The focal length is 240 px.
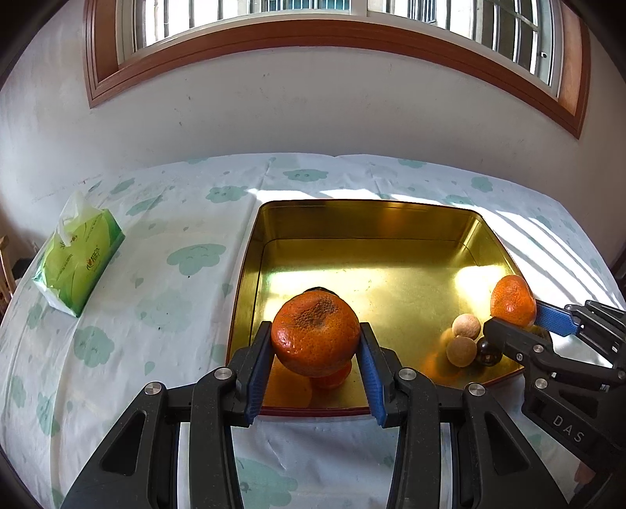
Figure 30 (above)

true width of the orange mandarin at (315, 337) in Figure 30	3.8 cm
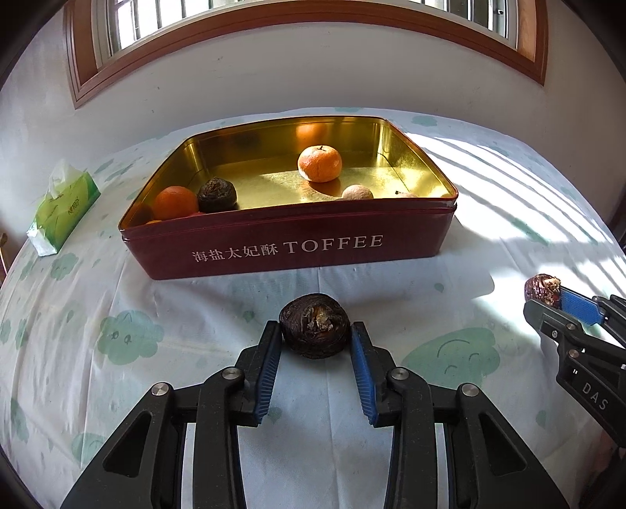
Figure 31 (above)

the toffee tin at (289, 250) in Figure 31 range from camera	14.6 cm
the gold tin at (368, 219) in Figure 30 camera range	23.6 cm
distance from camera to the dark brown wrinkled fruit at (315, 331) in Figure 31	10.9 cm
